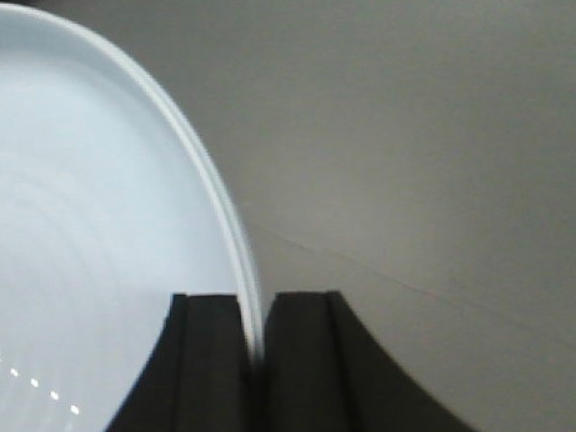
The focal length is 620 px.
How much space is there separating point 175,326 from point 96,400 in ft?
0.190

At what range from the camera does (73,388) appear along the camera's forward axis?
0.147 metres

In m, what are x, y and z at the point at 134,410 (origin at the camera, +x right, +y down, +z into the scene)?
(-0.020, 0.025, 0.080)

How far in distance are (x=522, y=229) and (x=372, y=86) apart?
0.461 meters

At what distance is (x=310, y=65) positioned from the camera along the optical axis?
1.502 m

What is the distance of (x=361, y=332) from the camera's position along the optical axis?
3.83 inches

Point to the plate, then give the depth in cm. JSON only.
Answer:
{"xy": [16, 265], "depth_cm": 15.6}

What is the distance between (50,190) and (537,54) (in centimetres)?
152.1

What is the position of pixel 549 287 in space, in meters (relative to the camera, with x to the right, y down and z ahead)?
(0.494, 0.134, 1.227)

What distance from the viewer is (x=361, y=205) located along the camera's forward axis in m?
1.312

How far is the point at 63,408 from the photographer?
14.7 centimetres

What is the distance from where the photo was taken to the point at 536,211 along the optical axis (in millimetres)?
1291

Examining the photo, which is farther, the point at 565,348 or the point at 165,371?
the point at 565,348

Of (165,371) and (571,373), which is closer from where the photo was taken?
(165,371)

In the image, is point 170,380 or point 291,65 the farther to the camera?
point 291,65

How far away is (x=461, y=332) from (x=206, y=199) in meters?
1.132

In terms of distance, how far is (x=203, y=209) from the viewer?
0.135 meters

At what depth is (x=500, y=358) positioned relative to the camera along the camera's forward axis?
46.24 inches
